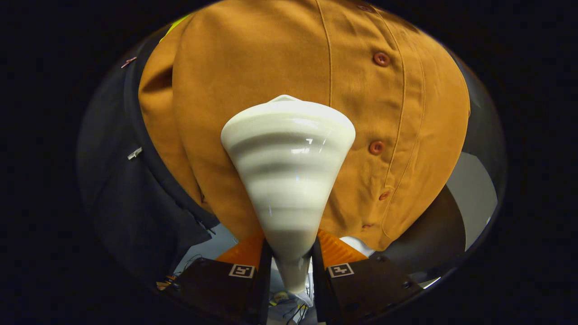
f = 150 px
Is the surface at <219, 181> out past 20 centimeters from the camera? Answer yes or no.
no
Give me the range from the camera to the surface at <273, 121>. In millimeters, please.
89 millimeters
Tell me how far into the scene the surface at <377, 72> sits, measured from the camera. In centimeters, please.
7.5 centimeters
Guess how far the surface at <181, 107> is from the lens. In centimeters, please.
8.3 centimeters
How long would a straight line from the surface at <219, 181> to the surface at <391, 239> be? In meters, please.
0.329 meters
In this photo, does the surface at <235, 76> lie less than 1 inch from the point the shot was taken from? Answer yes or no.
no
